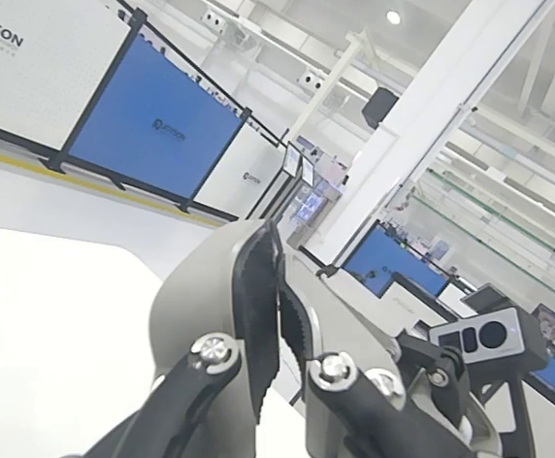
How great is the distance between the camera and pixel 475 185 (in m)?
5.079

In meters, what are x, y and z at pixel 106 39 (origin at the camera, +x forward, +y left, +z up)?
(2.456, 0.933, 1.026)

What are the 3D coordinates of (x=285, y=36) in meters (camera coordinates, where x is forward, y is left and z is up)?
(5.256, -0.097, 2.216)

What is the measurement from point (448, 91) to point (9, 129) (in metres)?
2.594

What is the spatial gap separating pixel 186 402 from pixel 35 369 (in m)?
0.376

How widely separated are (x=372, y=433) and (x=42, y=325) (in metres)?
0.453

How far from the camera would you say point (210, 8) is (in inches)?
207.54

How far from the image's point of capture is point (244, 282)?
112 mm

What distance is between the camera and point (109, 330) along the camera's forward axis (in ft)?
1.689

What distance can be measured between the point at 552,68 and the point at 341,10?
7.234 feet

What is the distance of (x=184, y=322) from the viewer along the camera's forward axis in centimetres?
10.8

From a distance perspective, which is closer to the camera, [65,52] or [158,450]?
[158,450]

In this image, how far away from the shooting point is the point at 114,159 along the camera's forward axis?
2.973m

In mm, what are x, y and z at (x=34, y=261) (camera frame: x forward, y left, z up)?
(536, 298, -41)

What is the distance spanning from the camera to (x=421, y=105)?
2.947 m

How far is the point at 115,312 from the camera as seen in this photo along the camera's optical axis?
555mm

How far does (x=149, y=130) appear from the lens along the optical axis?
9.955ft

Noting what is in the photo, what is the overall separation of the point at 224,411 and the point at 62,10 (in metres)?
2.601
